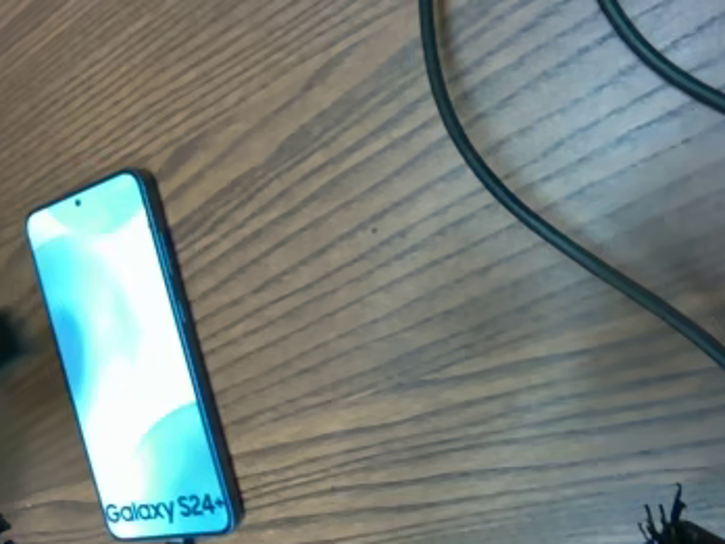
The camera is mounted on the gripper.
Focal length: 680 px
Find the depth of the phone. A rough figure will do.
29 cm
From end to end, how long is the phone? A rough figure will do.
16 cm
